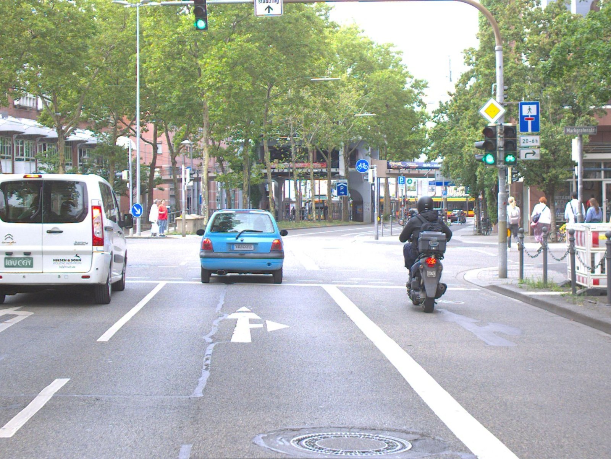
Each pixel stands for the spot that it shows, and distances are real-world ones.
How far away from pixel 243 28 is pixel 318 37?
178 inches

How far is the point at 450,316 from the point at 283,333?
3.07 meters

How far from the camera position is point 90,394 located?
10449 millimetres

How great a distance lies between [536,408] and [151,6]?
2368 inches

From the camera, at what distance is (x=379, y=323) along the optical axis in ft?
55.5

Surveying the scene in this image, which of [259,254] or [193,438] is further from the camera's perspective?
[259,254]

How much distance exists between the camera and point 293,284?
2433cm

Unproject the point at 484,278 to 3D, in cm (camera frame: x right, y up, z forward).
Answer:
(370, -101, 2715)

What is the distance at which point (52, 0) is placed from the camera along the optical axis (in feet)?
231

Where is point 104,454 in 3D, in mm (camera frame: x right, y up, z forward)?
(-1244, -1377, 8062)

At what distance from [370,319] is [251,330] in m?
2.34

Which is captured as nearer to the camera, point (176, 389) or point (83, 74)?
point (176, 389)

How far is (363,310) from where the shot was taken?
1896 cm

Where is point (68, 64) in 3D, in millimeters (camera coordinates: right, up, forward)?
(-12941, 8969, 71335)

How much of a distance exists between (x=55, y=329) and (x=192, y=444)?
7.51 meters

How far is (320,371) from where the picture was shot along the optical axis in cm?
1206

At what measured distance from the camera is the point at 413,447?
843 centimetres

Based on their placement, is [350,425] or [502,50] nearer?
[350,425]

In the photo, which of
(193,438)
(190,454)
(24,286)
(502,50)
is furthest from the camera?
(502,50)

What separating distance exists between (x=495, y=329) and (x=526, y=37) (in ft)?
146

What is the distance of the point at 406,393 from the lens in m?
10.7

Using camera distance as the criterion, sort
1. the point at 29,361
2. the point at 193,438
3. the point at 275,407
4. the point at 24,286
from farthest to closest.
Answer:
1. the point at 24,286
2. the point at 29,361
3. the point at 275,407
4. the point at 193,438

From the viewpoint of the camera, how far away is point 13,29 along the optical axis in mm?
67164
